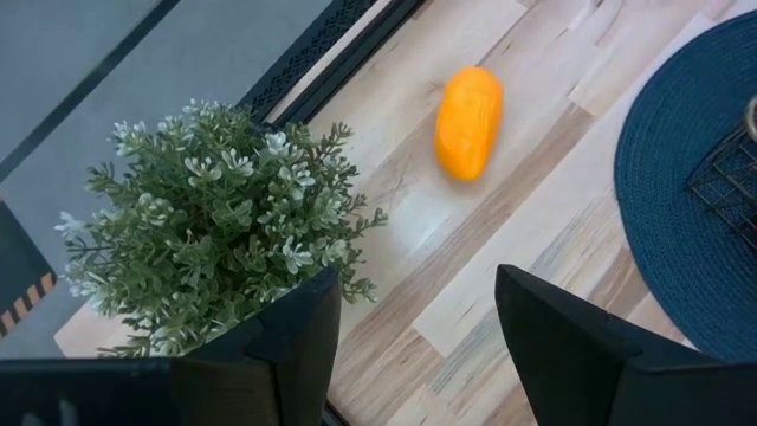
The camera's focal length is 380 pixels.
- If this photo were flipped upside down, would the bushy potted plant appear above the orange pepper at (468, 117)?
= yes
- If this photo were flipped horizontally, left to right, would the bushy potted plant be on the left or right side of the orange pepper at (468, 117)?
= right
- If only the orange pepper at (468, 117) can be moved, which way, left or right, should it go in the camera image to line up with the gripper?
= left
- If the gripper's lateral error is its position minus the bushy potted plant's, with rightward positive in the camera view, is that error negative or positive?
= positive
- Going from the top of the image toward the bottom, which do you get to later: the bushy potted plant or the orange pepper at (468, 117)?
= the bushy potted plant
